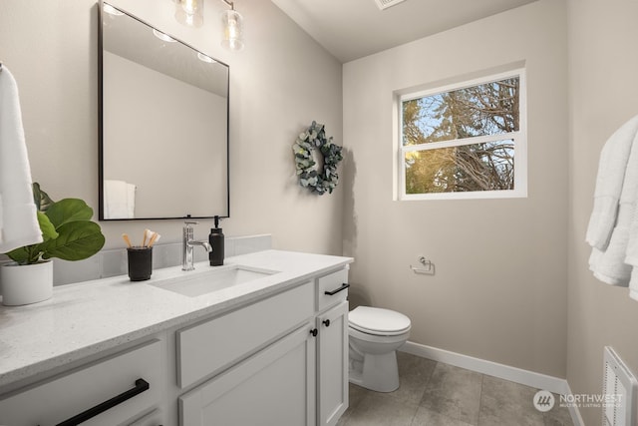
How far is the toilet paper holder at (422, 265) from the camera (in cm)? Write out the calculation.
Edge pixels: (410, 266), (435, 266)
True span ≈ 20.2 cm
Span in the image = 435 - 410 = 25 px
Focal length ≈ 290 px
Depth = focal length × true span / span in the image = 290 × 20.2 / 25 = 234.3 cm
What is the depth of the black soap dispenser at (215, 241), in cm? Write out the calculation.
Edge pixels: (216, 215), (216, 266)
True span ≈ 24.1 cm
Span in the image = 266 - 215 = 51 px
Depth = focal length × true span / span in the image = 290 × 24.1 / 51 = 137.0 cm
